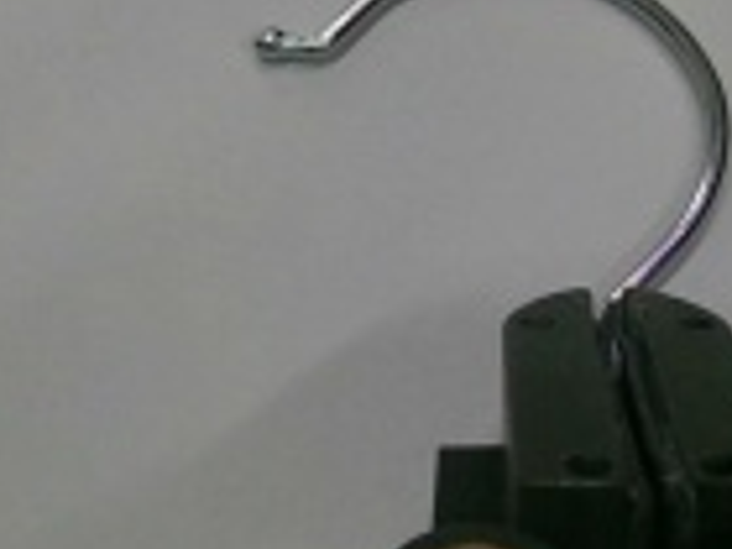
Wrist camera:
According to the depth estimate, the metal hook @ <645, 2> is 13.1 cm from the camera.
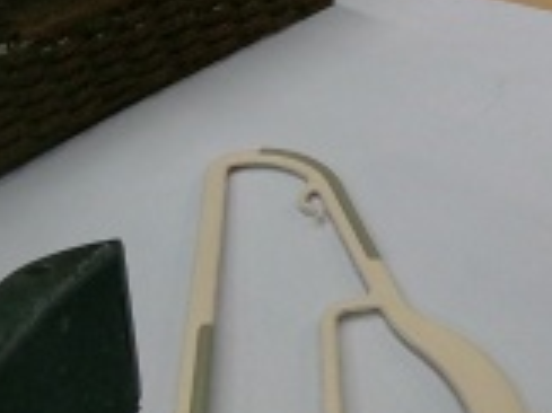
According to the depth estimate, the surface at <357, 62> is 48.7 cm from the camera.
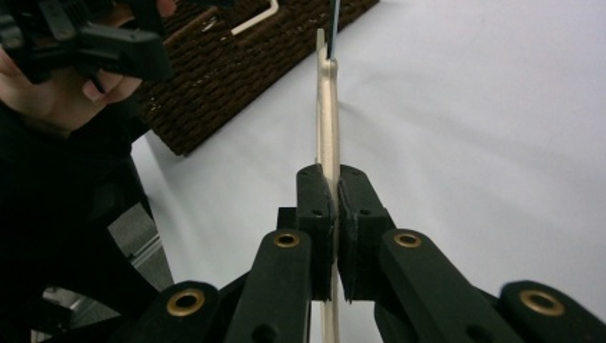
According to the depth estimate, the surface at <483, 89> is 26.1 cm from the camera.
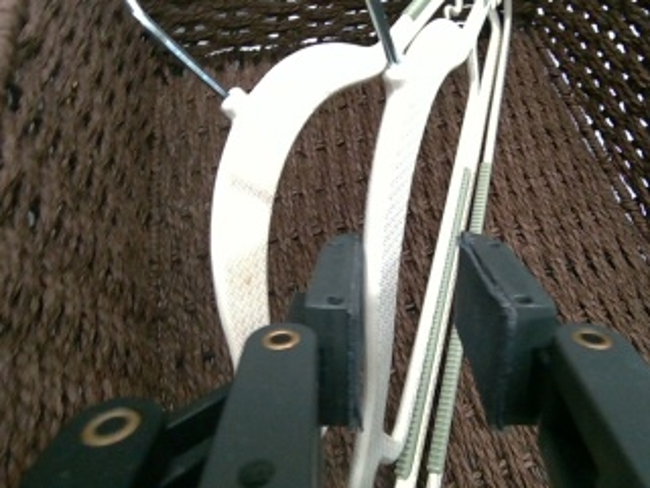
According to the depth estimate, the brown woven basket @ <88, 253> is 15.4 cm from the camera.
